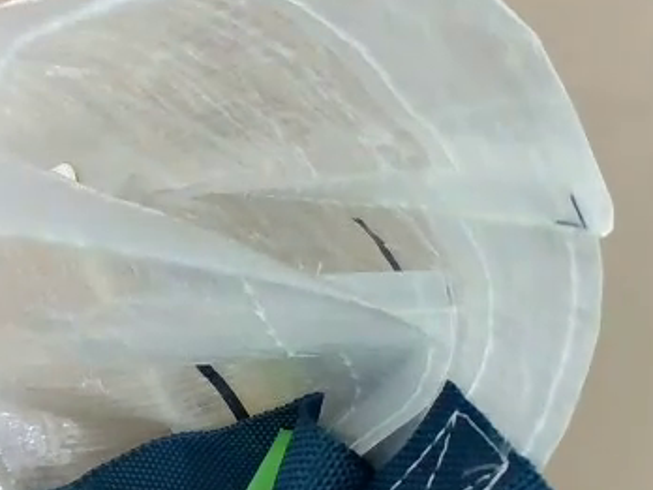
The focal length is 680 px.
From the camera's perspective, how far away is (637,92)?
0.440 metres

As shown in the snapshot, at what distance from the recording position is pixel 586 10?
413 mm

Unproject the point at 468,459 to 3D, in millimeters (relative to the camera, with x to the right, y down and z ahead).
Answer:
(23, 34, 103)

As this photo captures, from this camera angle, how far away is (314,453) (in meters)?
0.119

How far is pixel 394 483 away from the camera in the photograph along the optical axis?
0.106 meters

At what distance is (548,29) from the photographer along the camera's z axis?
1.305ft

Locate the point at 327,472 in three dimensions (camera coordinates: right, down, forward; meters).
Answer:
(0.000, 0.040, 0.115)

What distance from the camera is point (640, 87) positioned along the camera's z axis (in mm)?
441

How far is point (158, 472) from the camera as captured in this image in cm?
13.6

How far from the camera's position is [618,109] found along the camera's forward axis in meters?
0.430

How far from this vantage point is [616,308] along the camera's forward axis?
436 millimetres

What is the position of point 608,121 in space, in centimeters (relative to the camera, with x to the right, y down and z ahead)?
(18.8, -8.5, 42.6)
